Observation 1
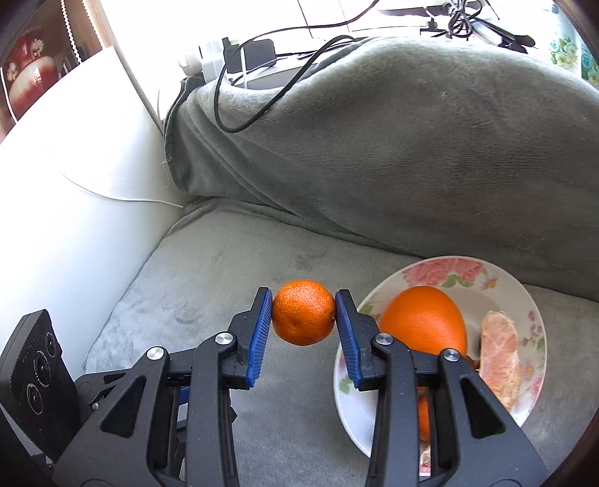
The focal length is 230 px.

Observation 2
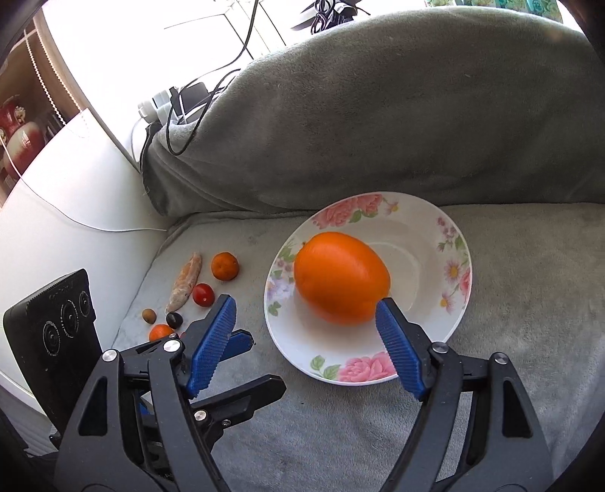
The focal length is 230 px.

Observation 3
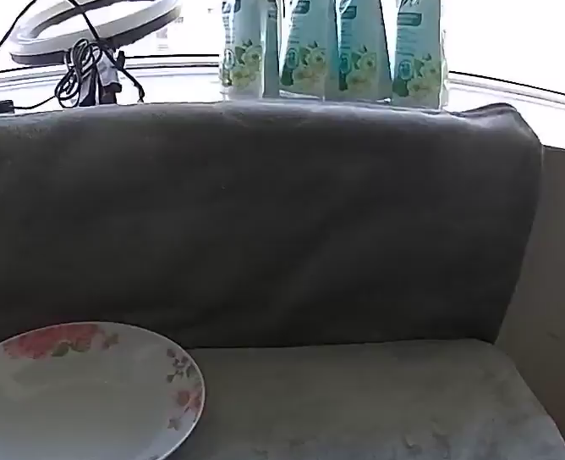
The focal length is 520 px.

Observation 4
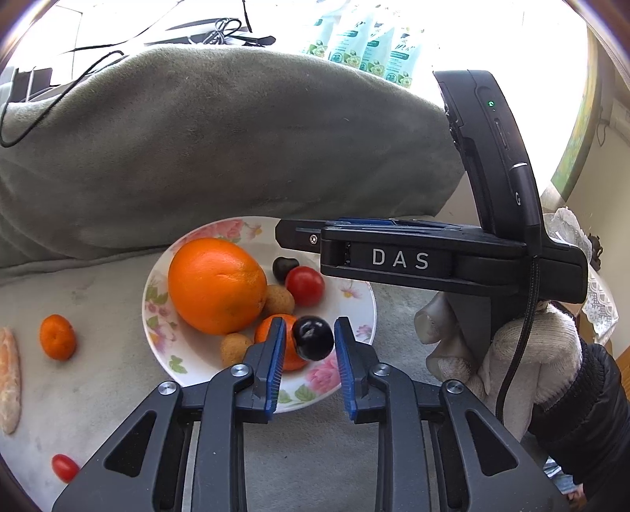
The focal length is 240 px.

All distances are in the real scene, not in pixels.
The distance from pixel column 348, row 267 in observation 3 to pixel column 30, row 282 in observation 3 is 25.0 centimeters.
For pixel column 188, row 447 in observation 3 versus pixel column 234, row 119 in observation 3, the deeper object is pixel column 234, row 119 in observation 3.
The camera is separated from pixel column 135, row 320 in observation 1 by 27.7 centimeters.
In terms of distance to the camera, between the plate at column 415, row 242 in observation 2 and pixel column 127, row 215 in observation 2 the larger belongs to pixel column 127, row 215 in observation 2.
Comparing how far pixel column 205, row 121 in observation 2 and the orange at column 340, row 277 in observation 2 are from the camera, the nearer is the orange at column 340, row 277 in observation 2.
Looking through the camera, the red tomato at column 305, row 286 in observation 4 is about 18.9 centimeters away.
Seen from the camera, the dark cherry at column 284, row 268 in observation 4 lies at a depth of 20.9 centimeters.
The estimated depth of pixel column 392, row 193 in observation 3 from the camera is 39.2 centimeters.
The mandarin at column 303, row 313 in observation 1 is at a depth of 10.8 centimeters.
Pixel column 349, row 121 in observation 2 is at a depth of 17.9 centimeters.
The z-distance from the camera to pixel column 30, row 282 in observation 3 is 36.8 centimeters.
